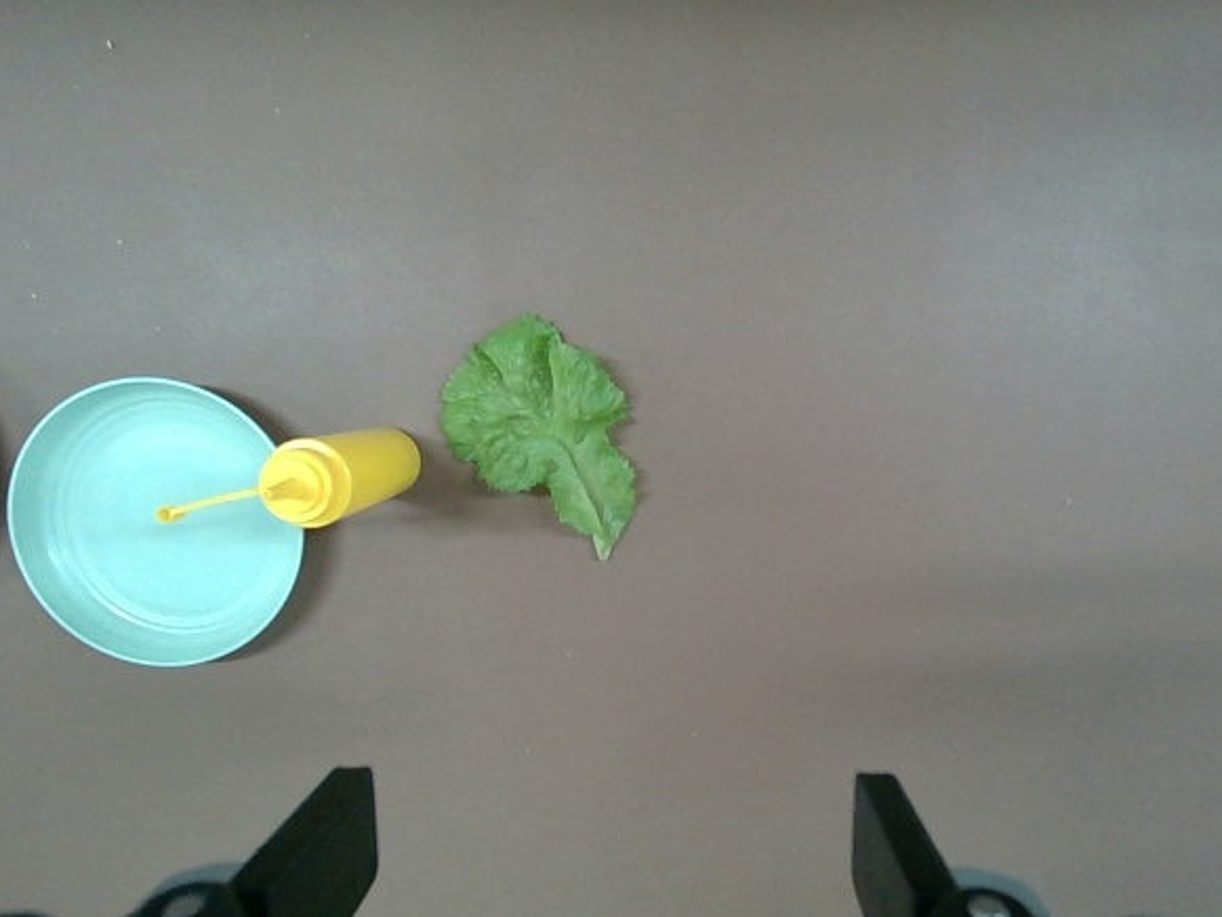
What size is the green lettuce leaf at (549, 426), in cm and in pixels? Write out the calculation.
Real size ~ 14.4 cm
Opposite edges: (464, 362), (633, 489)
Size in the image = sqrt((633 - 464)**2 + (489 - 362)**2) = 211 px
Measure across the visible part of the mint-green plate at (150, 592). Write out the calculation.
Real size ~ 19.6 cm
Opposite edges: (105, 383), (197, 660)
Size in the image = sqrt((197 - 105)**2 + (660 - 383)**2) = 292 px
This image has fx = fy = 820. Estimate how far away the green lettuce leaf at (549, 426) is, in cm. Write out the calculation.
Distance = focal length * real size / size in the image = 820 * 14.4 / 211 = 56.0 cm
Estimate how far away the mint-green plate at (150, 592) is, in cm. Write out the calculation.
Distance = focal length * real size / size in the image = 820 * 19.6 / 292 = 55.0 cm
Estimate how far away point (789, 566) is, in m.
0.575
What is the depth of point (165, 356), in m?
0.555
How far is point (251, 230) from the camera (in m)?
0.544
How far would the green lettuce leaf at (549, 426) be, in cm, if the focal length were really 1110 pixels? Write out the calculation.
Distance = focal length * real size / size in the image = 1110 * 14.4 / 211 = 75.8 cm
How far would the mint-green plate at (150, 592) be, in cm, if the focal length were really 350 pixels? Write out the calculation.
Distance = focal length * real size / size in the image = 350 * 19.6 / 292 = 23.5 cm
